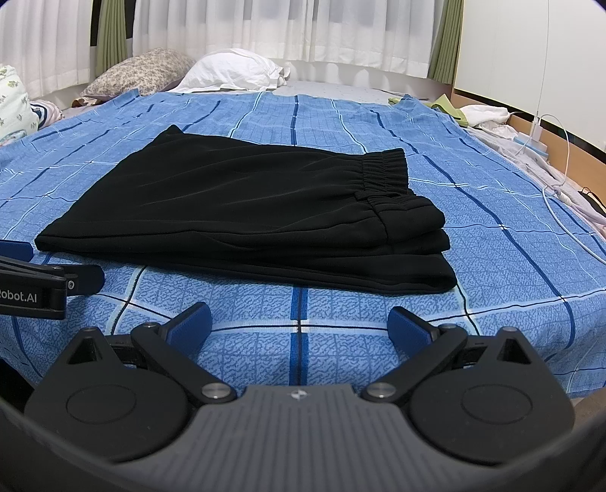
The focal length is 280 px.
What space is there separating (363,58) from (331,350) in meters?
1.797

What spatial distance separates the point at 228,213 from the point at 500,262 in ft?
0.711

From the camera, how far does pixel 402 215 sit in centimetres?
18.0

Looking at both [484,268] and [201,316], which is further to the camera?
[484,268]

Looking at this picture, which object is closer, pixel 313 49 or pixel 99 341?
pixel 99 341

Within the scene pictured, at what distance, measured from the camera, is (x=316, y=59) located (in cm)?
146.1

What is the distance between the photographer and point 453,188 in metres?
0.311

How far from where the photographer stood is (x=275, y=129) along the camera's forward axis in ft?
1.545

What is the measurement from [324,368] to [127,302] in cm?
11.5

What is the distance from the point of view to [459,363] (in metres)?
0.075

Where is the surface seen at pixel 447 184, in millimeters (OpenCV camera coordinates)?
(187, -70, 320)

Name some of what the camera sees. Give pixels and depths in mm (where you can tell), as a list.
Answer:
- patterned pillow [140, 72]: 971 mm
- white charging cable [554, 188]
- white pillow [231, 74]: 1017 mm

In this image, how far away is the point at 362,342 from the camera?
0.134m

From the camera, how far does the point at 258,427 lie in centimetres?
4.4

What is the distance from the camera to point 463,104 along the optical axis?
1238mm

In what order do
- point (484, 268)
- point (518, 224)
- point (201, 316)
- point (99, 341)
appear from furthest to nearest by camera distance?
1. point (518, 224)
2. point (484, 268)
3. point (201, 316)
4. point (99, 341)

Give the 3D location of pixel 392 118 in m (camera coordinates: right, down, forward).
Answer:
(0.225, -0.294, 0.619)

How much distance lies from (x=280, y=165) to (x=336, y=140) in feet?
0.659
